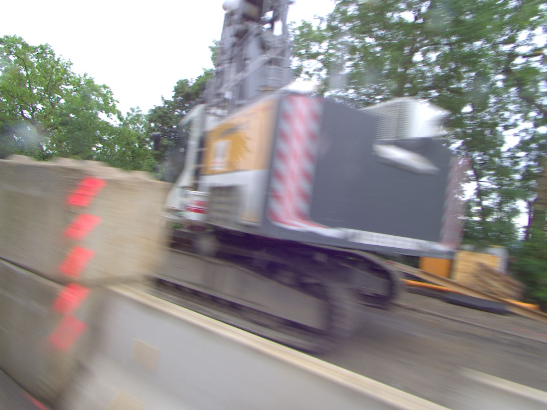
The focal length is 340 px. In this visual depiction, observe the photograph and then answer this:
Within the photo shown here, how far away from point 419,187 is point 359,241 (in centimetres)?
109

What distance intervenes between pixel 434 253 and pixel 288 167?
88.8 inches

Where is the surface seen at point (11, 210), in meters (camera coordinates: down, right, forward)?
(0.04, -2.13, 2.79)

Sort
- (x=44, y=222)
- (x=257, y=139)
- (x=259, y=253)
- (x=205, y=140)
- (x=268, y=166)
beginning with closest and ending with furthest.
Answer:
(x=44, y=222), (x=268, y=166), (x=257, y=139), (x=259, y=253), (x=205, y=140)

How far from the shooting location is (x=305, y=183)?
3299 mm

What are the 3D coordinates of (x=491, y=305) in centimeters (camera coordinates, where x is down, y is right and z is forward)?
(222, 501, 760)

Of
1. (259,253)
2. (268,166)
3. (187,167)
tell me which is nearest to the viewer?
(268,166)

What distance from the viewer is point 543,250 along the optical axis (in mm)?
9368

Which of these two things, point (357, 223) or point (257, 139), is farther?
point (257, 139)

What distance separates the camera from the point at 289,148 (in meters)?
3.25

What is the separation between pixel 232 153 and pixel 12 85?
86.5 ft

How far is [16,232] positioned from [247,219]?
203 centimetres

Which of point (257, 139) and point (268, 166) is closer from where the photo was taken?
point (268, 166)

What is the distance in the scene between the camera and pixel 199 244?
17.1 ft

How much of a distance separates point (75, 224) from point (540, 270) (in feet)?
35.1

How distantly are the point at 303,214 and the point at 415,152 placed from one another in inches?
80.3

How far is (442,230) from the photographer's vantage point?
428 cm

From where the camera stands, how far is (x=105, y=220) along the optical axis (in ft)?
8.02

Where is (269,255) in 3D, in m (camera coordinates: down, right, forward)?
(0.66, -0.05, 4.55)

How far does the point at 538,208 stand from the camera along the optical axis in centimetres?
967

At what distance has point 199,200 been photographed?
15.4ft

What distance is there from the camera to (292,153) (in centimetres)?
325
